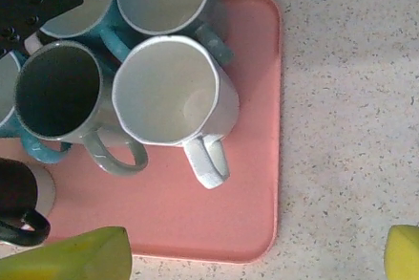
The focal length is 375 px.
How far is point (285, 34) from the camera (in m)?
0.385
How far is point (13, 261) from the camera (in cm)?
7.2
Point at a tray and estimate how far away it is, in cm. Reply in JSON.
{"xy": [250, 188], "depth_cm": 36.1}
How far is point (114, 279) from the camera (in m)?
0.084
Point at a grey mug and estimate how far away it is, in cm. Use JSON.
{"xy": [59, 88], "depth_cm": 32.8}
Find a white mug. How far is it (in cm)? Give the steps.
Position in the image: (173, 88)
Endpoints: (124, 62), (228, 133)
Span in pixels = sqrt((228 - 124)**2 + (133 - 62)**2) = 126 px
Actual span ~ 10.5 cm
Depth = focal length * actual span / span in pixels = 375 * 10.5 / 126 = 31.2 cm
